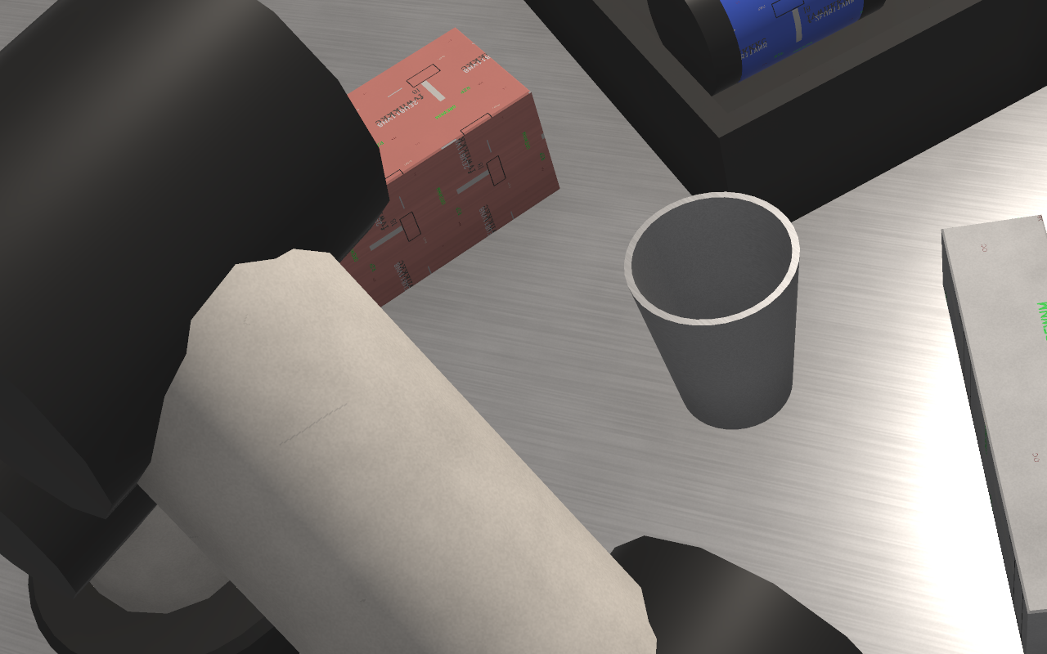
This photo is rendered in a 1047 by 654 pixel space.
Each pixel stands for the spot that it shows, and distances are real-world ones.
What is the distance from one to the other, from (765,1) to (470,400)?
0.241m

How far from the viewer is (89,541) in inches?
21.77

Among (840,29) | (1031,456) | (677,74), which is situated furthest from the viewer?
(840,29)

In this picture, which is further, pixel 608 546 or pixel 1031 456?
pixel 608 546

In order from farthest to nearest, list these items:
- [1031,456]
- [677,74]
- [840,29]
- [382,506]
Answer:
[840,29], [677,74], [1031,456], [382,506]

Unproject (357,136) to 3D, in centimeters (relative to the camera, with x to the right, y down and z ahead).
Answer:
(-4.4, -5.0, 41.4)

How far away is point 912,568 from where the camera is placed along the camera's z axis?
2.031 ft

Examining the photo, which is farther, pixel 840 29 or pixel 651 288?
pixel 840 29

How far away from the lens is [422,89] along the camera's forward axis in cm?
76.0

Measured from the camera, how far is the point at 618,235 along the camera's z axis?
76.5 cm

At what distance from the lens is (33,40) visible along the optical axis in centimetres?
39.9

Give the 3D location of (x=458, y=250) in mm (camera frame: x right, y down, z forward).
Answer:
(-32, -38, 777)

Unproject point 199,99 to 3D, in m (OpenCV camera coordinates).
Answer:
(-0.080, -0.056, 0.388)

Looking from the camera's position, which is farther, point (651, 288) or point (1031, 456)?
point (651, 288)

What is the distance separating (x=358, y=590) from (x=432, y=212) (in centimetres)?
37.6

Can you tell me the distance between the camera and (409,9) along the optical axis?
0.913m

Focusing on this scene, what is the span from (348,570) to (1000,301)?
35.1 centimetres

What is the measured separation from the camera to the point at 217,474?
15.53 inches

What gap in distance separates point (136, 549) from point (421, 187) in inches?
8.85

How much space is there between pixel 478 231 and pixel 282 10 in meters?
0.248

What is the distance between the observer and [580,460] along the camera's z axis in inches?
27.03

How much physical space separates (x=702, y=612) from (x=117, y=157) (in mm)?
192

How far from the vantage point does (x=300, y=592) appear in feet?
1.316
